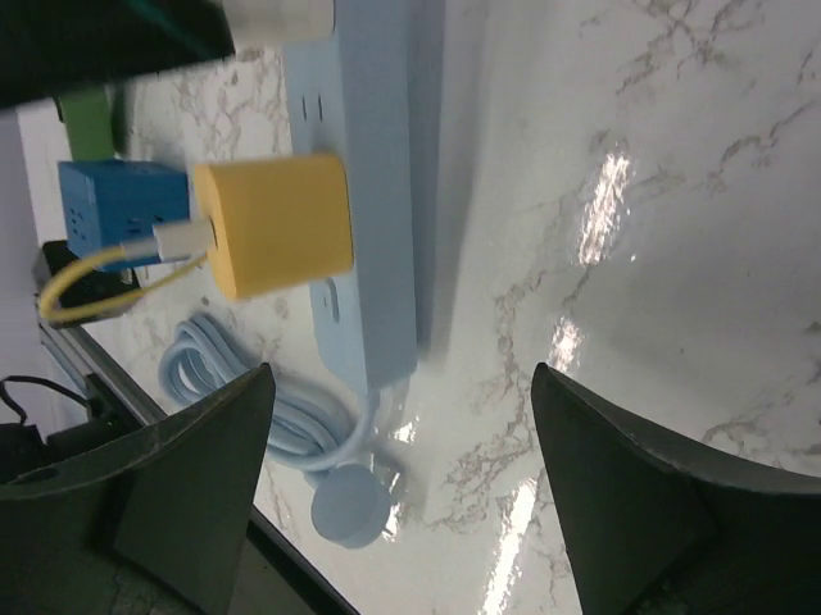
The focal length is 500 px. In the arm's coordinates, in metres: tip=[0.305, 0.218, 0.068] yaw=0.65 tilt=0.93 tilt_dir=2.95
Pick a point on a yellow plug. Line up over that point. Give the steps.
Yellow plug: pixel (277, 212)
Spot straight below the gripper: (501, 338)
Gap right in the picture ≈ -0.036 m
Gap up in the picture ≈ 0.048 m
Picture right, in the arm's axes = (cos(yaw), sin(yaw)) = (cos(0.65), sin(0.65)) = (0.796, 0.605)
Picture up, in the arm's axes = (-sin(yaw), cos(yaw)) = (-0.605, 0.796)
Move = gap right * picture right + gap up * picture up = -0.036 * (0.796, 0.605) + 0.048 * (-0.605, 0.796) = (-0.058, 0.016) m
New position = tip + move = (0.305, 0.218) + (-0.058, 0.016) = (0.247, 0.234) m
Distance to move = sqrt((-0.058)^2 + 0.016^2) = 0.060 m
Lined up before moving (within 0.02 m)? 0.060 >= 0.02, so no
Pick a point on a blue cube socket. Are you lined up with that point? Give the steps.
Blue cube socket: pixel (116, 199)
Spot straight below the gripper: (501, 338)
Gap right in the picture ≈ -0.239 m
Gap up in the picture ≈ 0.052 m
Picture right, in the arm's axes = (cos(yaw), sin(yaw)) = (cos(0.65), sin(0.65)) = (0.796, 0.605)
Picture up, in the arm's axes = (-sin(yaw), cos(yaw)) = (-0.605, 0.796)
Move = gap right * picture right + gap up * picture up = -0.239 * (0.796, 0.605) + 0.052 * (-0.605, 0.796) = (-0.222, -0.103) m
New position = tip + move = (0.305, 0.218) + (-0.222, -0.103) = (0.083, 0.115) m
Distance to move = sqrt((-0.222)^2 + (-0.103)^2) = 0.245 m
Lined up (within 0.02 m)? 0.245 >= 0.02, so no
